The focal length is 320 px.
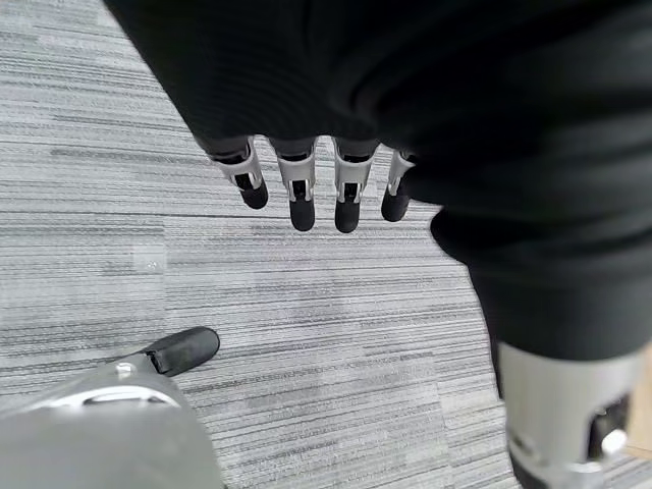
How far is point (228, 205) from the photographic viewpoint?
57.8 centimetres

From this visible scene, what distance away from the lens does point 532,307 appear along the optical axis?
5.8 cm

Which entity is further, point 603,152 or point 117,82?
point 117,82

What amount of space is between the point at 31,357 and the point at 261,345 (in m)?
0.33

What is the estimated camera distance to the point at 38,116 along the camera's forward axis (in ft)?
1.69

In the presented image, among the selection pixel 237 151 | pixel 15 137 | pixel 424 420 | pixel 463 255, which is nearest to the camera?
pixel 463 255

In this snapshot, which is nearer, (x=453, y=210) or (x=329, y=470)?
(x=453, y=210)

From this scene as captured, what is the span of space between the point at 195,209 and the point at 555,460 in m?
0.59

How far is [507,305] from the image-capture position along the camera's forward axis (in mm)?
61

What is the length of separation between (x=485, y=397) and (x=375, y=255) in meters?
0.42

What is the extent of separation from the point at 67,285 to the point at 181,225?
0.614 feet

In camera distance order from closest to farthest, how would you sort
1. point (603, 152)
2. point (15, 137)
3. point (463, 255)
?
point (603, 152) < point (463, 255) < point (15, 137)

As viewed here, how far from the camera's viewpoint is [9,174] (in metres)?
0.49

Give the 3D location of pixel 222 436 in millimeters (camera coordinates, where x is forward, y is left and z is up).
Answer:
(523, 181, -283)

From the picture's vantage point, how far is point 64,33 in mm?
551

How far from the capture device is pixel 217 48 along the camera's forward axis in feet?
0.19

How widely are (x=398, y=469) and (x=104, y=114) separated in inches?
33.02

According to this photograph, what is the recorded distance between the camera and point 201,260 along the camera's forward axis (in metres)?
0.55

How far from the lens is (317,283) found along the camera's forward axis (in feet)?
2.00

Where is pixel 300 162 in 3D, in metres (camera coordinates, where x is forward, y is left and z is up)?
(0.148, 0.016, 0.047)

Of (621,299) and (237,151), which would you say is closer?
(621,299)

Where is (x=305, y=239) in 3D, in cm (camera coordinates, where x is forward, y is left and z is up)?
(61.2, 5.5, 4.6)

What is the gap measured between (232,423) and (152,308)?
231 millimetres
